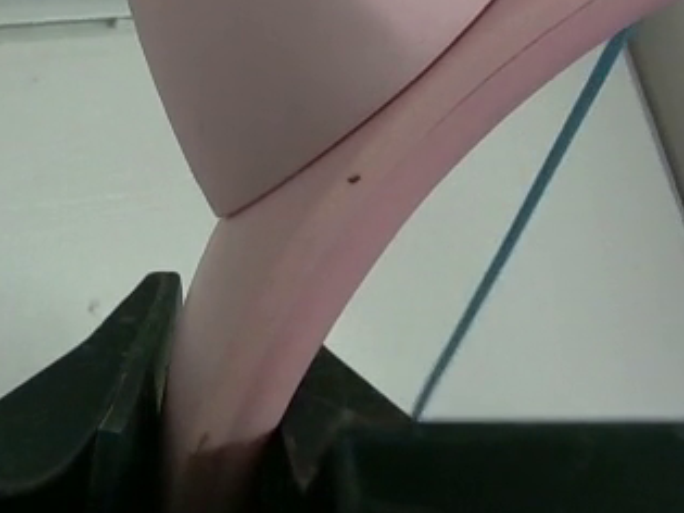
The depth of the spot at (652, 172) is 801 millimetres.
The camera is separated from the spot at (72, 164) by 535 millimetres.
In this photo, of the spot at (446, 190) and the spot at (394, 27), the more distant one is the spot at (446, 190).
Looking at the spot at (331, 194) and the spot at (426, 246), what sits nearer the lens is the spot at (331, 194).
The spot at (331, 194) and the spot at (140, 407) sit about 32 millimetres from each other.
